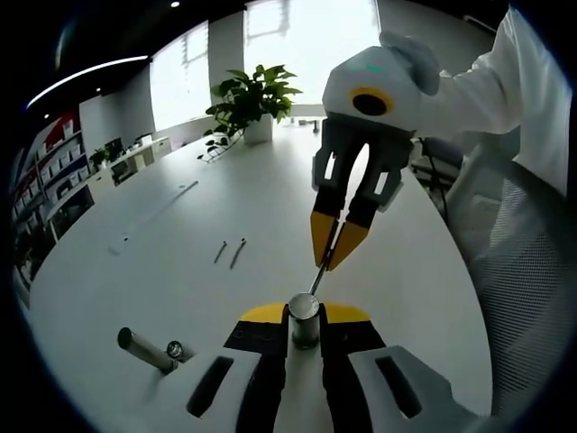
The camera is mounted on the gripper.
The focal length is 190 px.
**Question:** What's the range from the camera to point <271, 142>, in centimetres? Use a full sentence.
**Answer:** Point <271, 142> sits 76.0 centimetres from the camera.

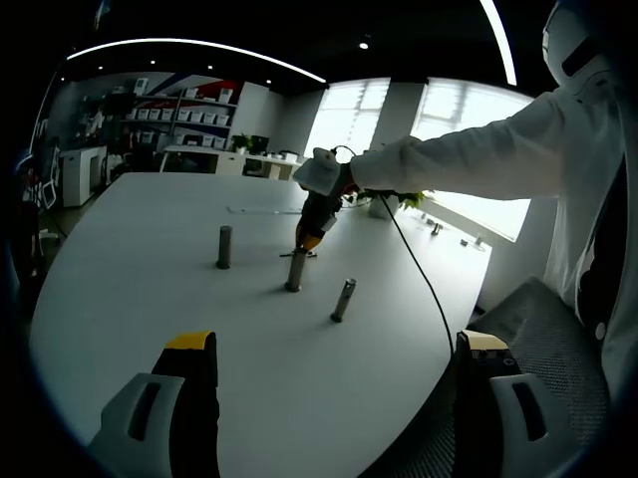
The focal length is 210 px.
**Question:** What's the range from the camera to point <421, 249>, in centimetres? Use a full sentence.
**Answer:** Point <421, 249> sits 72.3 centimetres from the camera.

